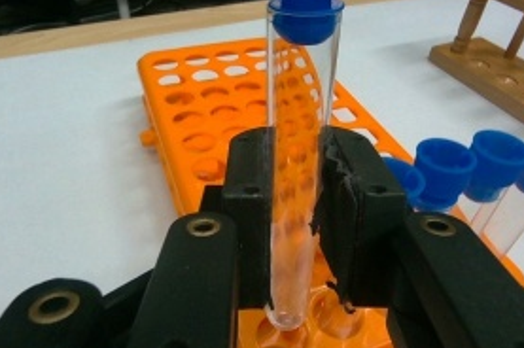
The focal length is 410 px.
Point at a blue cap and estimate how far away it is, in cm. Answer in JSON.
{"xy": [500, 152], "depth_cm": 12.5}
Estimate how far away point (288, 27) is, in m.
0.066
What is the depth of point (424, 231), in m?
0.070
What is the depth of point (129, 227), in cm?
23.8
